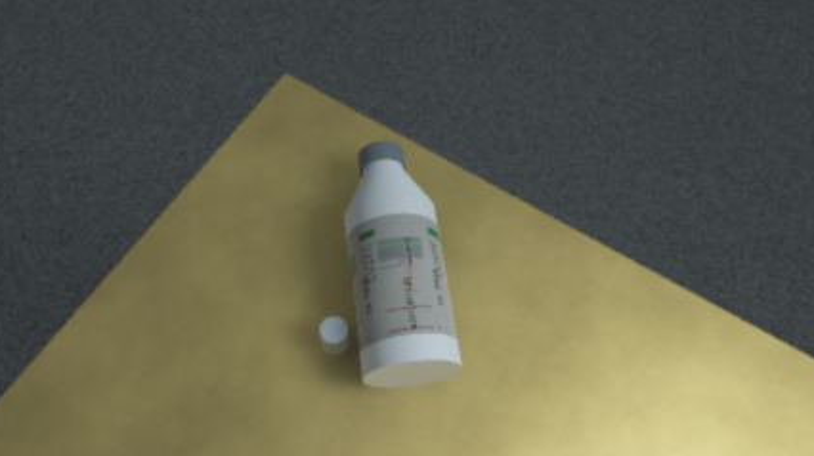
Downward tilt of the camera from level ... 62°
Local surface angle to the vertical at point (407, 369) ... 1°
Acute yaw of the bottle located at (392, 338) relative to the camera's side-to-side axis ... 82°
